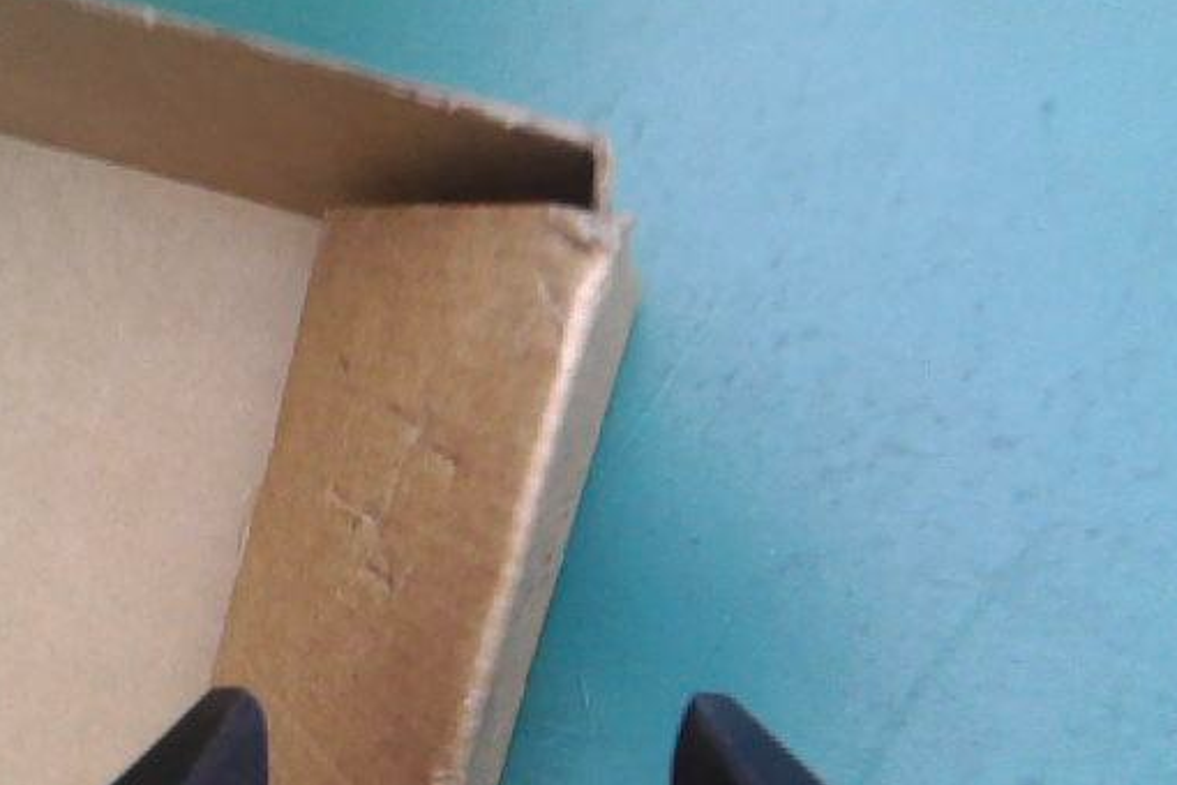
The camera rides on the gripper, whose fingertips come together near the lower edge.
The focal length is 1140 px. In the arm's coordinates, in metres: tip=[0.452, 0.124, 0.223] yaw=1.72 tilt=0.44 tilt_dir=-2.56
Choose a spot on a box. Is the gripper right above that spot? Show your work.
Box: pixel (167, 359)
Going straight down, the gripper lands at: (575, 637)
Error right in the image ≈ -0.098 m
Error up in the image ≈ 0.063 m
Image right, in the arm's axes = (cos(yaw), sin(yaw)) = (cos(1.72), sin(1.72)) = (-0.149, 0.989)
Image up, in the arm's axes = (-sin(yaw), cos(yaw)) = (-0.989, -0.149)
Move = error right · image right + error up · image up = -0.098 · (-0.149, 0.989) + 0.063 · (-0.989, -0.149) = (-0.048, -0.106) m
New position = tip + move = (0.452, 0.124) + (-0.048, -0.106) = (0.404, 0.018) m
Distance to move = √((-0.048)² + (-0.106)²) = 0.116 m
Lined up (within 0.02 m)? 0.116 ≥ 0.02, so no
